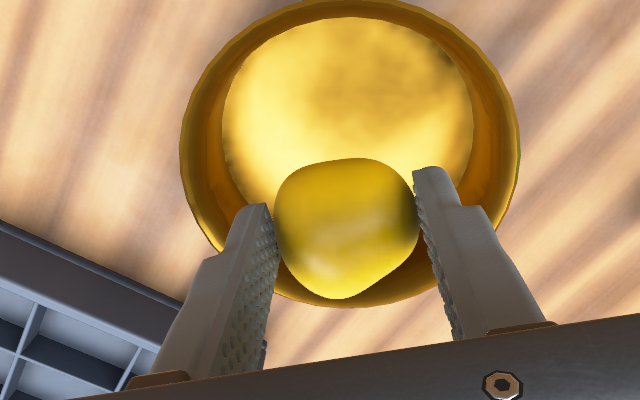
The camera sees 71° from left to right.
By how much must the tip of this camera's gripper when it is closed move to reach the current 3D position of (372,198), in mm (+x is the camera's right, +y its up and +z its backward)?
(8, 4, 16)

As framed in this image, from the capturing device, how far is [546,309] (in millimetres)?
268

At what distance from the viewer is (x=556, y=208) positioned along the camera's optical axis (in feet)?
0.776

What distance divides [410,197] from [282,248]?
44 mm

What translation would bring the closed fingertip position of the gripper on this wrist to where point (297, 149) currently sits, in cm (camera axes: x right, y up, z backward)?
(-1.9, 2.9, -7.0)

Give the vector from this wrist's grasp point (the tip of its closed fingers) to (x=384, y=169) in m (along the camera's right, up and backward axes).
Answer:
(0.013, 0.014, 0.008)

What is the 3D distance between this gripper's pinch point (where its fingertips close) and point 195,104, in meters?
0.072

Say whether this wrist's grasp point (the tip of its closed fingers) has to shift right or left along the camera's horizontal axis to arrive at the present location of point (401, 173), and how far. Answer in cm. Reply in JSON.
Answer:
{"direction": "right", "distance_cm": 3.3}

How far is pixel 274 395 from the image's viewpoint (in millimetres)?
62

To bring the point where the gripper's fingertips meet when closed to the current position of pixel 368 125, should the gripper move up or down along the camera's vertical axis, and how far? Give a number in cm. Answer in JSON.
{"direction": "up", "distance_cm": 3.9}

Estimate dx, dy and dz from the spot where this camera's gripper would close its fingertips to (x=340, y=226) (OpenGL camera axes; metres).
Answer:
(-0.002, -0.004, 0.017)

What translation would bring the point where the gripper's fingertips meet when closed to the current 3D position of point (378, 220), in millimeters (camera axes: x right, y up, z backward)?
(10, -2, 17)

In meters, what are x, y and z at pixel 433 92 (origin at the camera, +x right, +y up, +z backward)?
(0.052, 0.049, -0.206)

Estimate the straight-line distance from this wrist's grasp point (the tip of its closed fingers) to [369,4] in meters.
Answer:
0.071

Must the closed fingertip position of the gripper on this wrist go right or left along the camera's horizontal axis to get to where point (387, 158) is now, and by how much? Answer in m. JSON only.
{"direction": "right", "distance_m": 0.025}

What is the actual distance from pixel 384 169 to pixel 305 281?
4.4cm

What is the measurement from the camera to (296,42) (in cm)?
19.9

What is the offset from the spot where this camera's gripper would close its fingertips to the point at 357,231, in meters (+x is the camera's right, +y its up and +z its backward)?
(0.003, -0.006, 0.017)

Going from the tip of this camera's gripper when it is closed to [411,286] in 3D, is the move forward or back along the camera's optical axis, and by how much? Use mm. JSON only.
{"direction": "forward", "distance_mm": 58}

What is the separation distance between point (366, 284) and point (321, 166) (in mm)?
41
